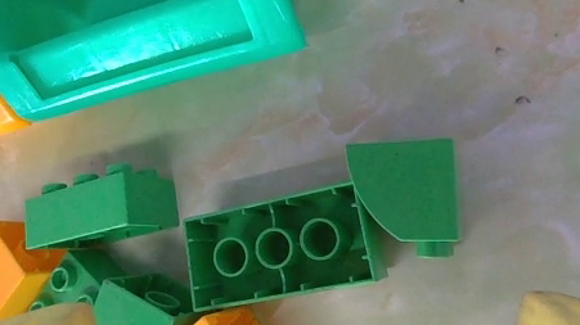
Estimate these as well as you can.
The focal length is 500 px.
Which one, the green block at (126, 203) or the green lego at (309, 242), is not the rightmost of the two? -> the green block
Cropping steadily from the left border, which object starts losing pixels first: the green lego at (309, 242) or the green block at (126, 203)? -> the green block
